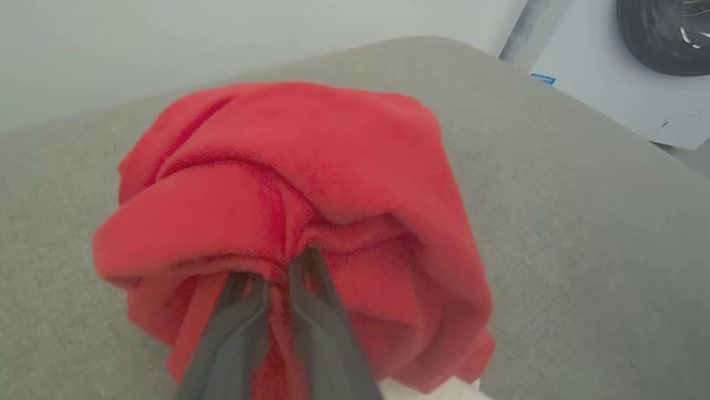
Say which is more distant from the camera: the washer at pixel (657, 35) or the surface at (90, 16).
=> The washer at pixel (657, 35)
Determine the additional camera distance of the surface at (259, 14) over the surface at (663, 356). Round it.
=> 11 in
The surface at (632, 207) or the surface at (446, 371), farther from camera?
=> The surface at (632, 207)
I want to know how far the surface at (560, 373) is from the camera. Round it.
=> 9 in
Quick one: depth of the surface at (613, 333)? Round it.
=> 10 in
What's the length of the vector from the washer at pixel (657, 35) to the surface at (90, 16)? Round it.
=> 55 in
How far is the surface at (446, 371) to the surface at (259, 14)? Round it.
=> 21 in
